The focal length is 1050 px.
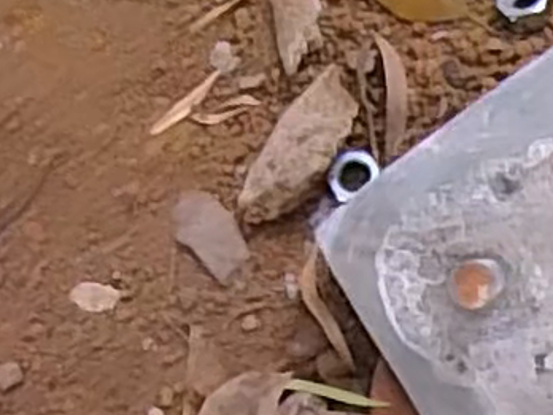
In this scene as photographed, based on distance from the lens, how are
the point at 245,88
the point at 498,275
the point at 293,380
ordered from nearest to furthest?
the point at 498,275 → the point at 293,380 → the point at 245,88

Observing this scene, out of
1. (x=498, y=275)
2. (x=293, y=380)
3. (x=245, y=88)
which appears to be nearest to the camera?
(x=498, y=275)

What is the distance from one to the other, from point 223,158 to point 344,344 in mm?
113

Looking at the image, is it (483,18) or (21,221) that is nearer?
(483,18)

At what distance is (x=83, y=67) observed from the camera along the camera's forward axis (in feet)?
1.773

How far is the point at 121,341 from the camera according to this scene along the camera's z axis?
1.650 feet

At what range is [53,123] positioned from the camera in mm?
536

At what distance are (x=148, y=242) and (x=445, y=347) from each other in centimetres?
17.5

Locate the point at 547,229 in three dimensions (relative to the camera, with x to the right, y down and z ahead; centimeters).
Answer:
(10.1, 0.8, 38.7)

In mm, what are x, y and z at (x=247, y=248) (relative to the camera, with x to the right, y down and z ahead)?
(-14, 19, 493)

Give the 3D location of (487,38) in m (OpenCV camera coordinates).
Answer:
(0.095, -0.076, 0.472)

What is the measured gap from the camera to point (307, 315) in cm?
47.3

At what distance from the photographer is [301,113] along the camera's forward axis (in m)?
0.483

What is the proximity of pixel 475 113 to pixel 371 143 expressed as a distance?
0.100 metres

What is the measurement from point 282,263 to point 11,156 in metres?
0.152

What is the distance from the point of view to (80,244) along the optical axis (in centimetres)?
51.7

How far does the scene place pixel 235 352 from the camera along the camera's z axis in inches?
19.37

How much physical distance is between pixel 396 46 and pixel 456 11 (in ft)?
0.106

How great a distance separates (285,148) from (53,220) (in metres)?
0.128

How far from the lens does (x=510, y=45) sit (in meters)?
0.468

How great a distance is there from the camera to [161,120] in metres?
0.524

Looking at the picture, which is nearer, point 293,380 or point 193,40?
point 293,380
